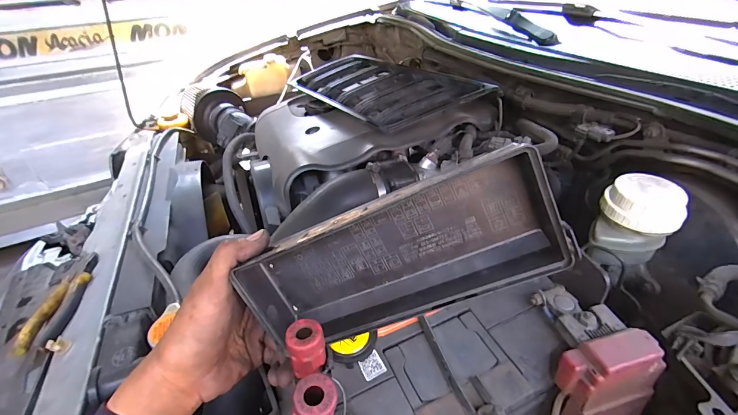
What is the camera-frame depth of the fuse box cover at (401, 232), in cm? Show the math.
Opposite edges: (246, 306), (554, 197)
Real span across the line of sight ≈ 24.5 cm
Span in the image = √((554 - 246)² + (306 - 197)²) = 327 px
Focal length ≈ 350 px
Depth = focal length · real span / span in the image = 350 · 24.5 / 327 = 26.2 cm
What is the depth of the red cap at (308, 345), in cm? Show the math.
Opposite edges: (303, 318), (303, 377)
Real span across the line of sight ≈ 3.6 cm
Span in the image = 377 - 318 = 59 px
Depth = focal length · real span / span in the image = 350 · 3.6 / 59 = 21.4 cm
